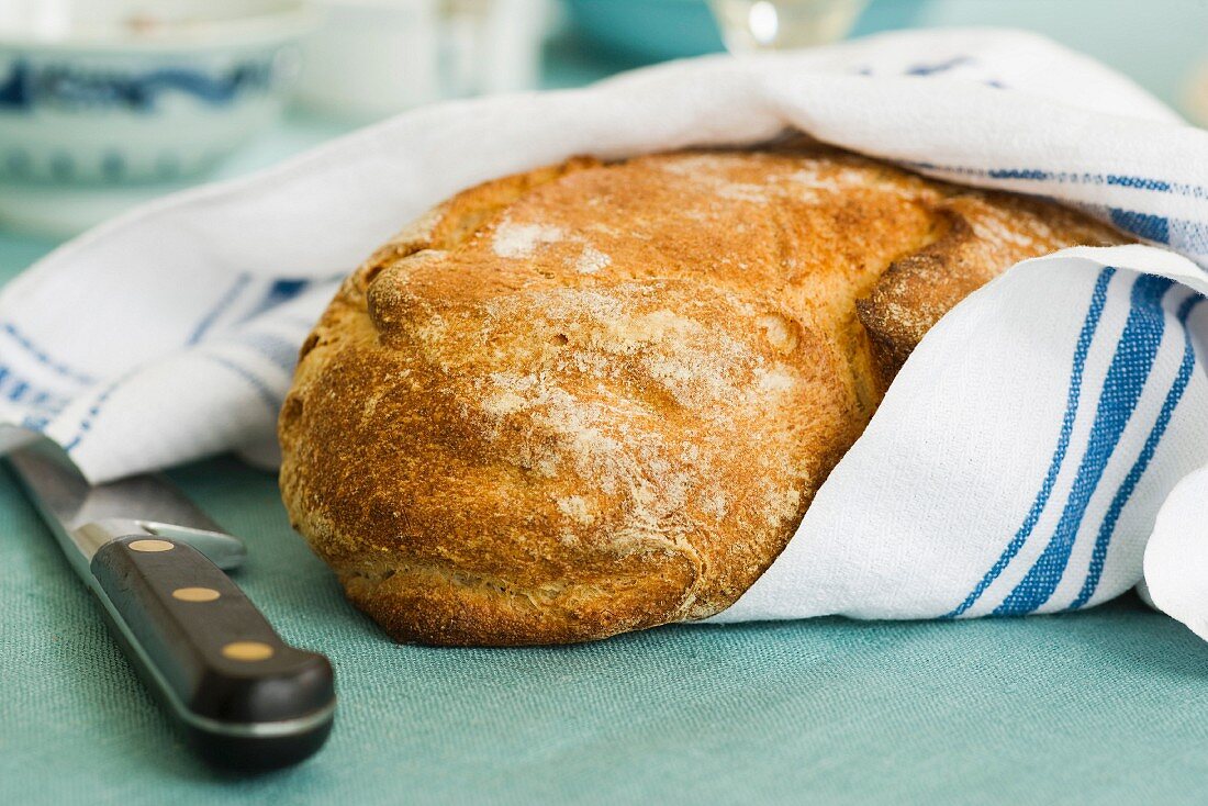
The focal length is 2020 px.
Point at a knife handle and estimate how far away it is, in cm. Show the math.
Pixel: (214, 653)
Edge pixels: (105, 545), (311, 753)
Size in pixels = √((311 - 105)² + (753 - 545)²) = 293 px
Actual size ≈ 7.3 cm
Distance from the camera = focal length × actual size / size in pixels = 2020 × 7.3 / 293 = 50.3 cm
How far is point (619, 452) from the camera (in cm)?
56.3
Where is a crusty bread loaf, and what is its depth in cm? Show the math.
Pixel: (618, 381)
Edge pixels: (299, 526), (1072, 212)
Size in pixels = √((1072 - 299)² + (526 - 212)²) = 834 px
Actual size ≈ 24.2 cm
Distance from the camera = focal length × actual size / size in pixels = 2020 × 24.2 / 834 = 58.6 cm
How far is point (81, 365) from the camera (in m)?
0.767
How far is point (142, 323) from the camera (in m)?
0.778
